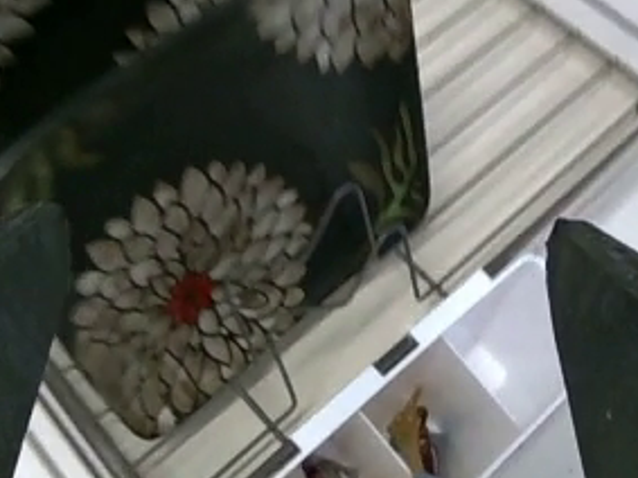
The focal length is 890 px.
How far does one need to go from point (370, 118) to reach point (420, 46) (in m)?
0.170

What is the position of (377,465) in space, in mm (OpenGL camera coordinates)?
(23, -87, -354)

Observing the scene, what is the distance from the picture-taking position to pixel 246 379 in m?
0.459

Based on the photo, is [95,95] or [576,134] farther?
[576,134]

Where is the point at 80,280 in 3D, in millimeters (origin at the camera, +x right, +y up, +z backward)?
(-93, -16, -353)

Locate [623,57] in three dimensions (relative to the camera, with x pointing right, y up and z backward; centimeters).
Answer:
(20.9, 12.4, -59.3)

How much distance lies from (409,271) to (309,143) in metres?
0.118

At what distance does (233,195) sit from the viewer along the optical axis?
393mm

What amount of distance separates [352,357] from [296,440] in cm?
14.8

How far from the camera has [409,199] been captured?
0.465 metres

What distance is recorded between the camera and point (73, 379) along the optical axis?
45.5 cm

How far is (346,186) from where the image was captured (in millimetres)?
434

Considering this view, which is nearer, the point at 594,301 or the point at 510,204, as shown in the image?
the point at 594,301

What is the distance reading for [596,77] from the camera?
548 mm

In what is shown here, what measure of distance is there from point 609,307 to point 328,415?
0.232 m

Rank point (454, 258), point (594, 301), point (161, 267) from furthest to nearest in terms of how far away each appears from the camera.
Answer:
point (454, 258) → point (161, 267) → point (594, 301)

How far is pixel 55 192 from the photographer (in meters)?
0.319

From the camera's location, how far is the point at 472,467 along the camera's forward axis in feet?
1.173

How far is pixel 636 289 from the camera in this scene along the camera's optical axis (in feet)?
0.354

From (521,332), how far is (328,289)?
12.4cm

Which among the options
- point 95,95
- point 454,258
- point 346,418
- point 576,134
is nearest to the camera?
point 95,95

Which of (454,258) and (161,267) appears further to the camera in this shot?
(454,258)

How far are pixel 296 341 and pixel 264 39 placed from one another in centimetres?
18.3
